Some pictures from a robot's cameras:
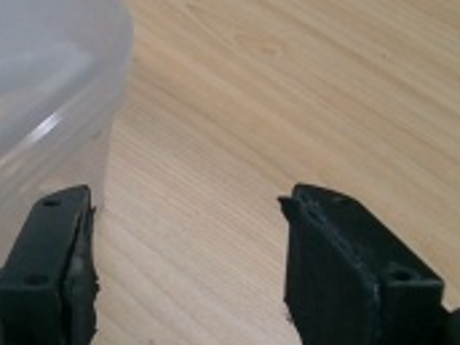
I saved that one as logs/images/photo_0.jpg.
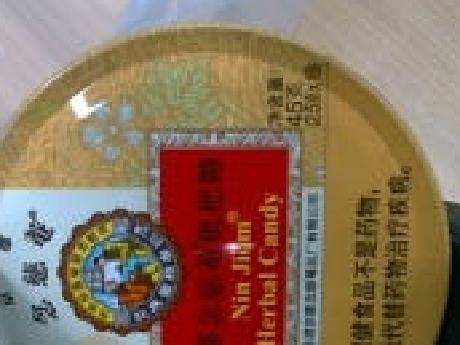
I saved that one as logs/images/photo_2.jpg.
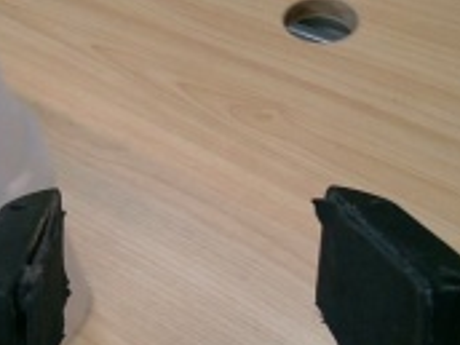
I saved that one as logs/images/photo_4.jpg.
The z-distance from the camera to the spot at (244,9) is 423 mm.
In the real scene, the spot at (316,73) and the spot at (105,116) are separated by 136 mm, point to point.
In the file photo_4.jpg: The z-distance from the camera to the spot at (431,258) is 80 mm.
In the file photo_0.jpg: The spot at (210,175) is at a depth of 317 mm.
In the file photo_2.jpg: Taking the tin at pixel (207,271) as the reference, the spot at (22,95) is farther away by 136 mm.
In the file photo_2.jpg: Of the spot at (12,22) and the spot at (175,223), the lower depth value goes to the spot at (175,223).
